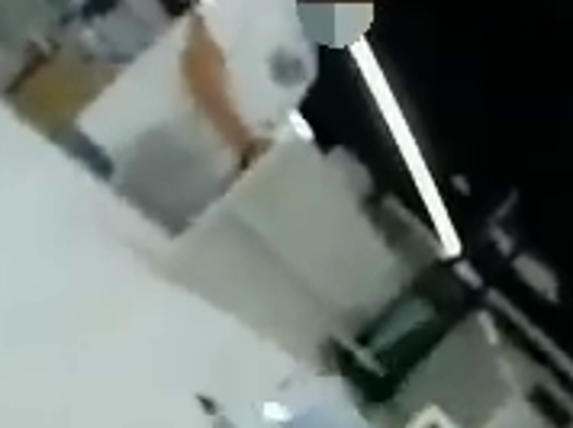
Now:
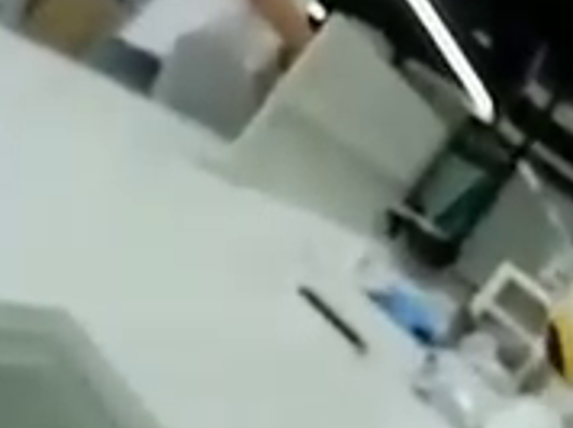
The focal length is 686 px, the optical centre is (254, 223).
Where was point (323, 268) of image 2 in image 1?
[233, 381]
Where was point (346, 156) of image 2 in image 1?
[292, 274]
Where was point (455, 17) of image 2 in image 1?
[438, 160]
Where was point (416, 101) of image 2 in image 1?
[376, 232]
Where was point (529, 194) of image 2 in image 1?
[484, 344]
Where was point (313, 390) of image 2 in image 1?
out of view
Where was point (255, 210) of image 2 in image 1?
[181, 312]
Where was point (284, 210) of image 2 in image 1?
[214, 318]
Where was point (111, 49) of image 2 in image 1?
[78, 127]
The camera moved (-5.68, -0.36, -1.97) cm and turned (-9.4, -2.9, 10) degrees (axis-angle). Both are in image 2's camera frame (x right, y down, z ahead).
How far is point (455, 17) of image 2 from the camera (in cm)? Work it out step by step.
In image 1: (438, 160)
Lens distortion: too large to triangulate
Depth ~ 512.8 cm
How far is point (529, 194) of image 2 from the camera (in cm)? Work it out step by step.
In image 1: (484, 344)
Lens distortion: too large to triangulate
Depth ~ 522.6 cm
